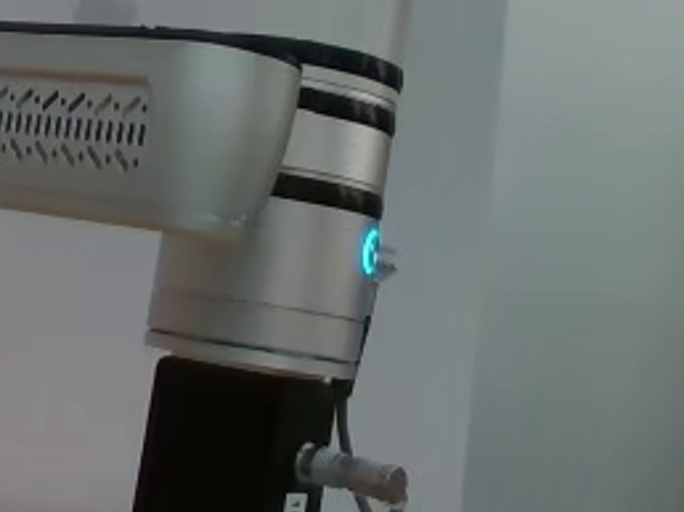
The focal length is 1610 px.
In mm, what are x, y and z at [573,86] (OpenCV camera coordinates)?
(354, -260, 2485)

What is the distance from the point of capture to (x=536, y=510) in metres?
2.555

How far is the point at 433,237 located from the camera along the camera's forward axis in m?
0.794

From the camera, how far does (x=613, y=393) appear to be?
252.6cm

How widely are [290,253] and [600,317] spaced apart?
2.132m

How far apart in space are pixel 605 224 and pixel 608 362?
0.211 meters

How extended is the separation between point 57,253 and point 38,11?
123mm

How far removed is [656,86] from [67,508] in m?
1.807

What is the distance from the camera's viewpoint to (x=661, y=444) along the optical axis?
2.525m

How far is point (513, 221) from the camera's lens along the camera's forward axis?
8.256ft

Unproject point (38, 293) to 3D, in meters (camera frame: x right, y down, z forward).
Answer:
(-0.153, 0.019, 0.813)

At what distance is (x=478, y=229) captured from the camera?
789 mm

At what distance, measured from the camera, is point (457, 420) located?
797 mm

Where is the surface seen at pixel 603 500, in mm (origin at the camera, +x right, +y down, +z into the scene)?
(395, 369, 2542)

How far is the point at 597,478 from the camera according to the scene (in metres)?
2.541

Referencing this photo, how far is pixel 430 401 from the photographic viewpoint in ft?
2.623

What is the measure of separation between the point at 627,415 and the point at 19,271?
1.828 metres
